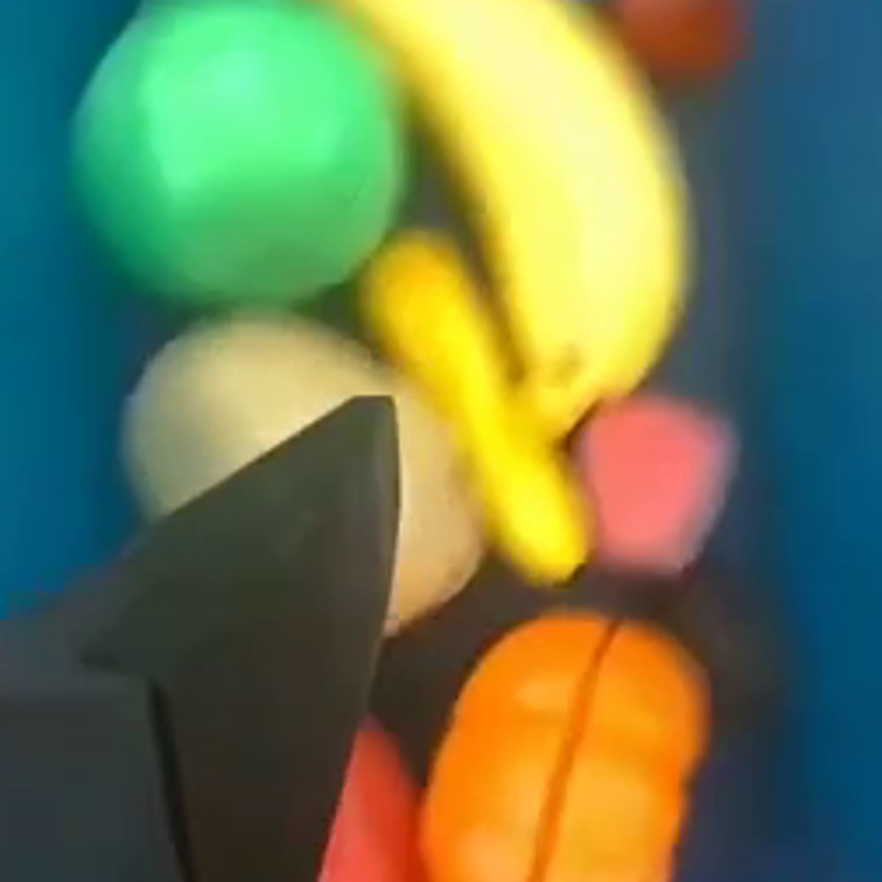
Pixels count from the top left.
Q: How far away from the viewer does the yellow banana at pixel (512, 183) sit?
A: 18.2 cm
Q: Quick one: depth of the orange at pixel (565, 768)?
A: 16.0 cm
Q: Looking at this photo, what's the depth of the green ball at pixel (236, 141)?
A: 15.7 cm
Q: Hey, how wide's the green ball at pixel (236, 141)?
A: 4.7 cm
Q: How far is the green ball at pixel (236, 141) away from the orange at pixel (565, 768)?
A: 10.0 cm
